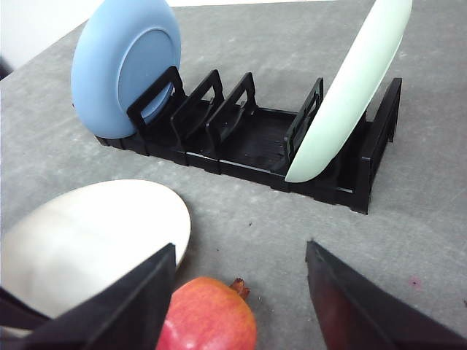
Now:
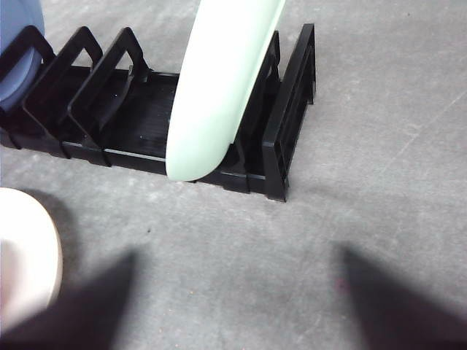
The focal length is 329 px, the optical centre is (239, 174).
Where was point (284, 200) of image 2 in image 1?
[366, 213]
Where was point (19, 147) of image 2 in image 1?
[148, 154]
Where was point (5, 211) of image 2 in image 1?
[137, 199]
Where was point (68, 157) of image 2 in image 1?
[187, 164]
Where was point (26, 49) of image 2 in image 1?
[167, 83]
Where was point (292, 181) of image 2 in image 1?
[373, 199]
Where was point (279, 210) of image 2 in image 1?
[361, 220]
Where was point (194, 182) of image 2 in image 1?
[289, 191]
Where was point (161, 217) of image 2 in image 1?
[261, 215]
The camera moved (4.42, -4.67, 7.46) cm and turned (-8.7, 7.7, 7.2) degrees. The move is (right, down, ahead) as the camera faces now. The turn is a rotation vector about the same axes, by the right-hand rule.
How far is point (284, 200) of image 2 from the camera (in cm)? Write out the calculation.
In image 1: (366, 213)
Lens distortion: small
Corrected for the turn = (366, 213) rotated by (8.7, -7.7, -7.2) degrees = (318, 150)
Disparity in y = 150 - 200 = -50 px
Pixels from centre = 150 - 174 = -24 px
Depth = (focal length × move down - pixels from centre × move ahead) / disparity = (329 × (-4.67) - (-24) × 7.46) / (-50) = (-1536.43 - (-179.04)) / (-50) = -1357.39 / (-50) = 27.1 cm
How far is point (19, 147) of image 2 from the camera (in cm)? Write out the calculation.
In image 1: (148, 154)
Lens distortion: small
Corrected for the turn = (148, 154) rotated by (8.7, -7.7, -7.2) degrees = (91, 116)
Disparity in x = 91 - 19 = 72 px
Pixels from centre = 91 - 239 = -148 px
Depth = (focal length × move right - pixels from centre × move ahead) / disparity = (329 × 4.42 - (-148) × 7.46) / 72 = (1454.18 - (-1104.08)) / 72 = 2558.26 / 72 = 35.5 cm
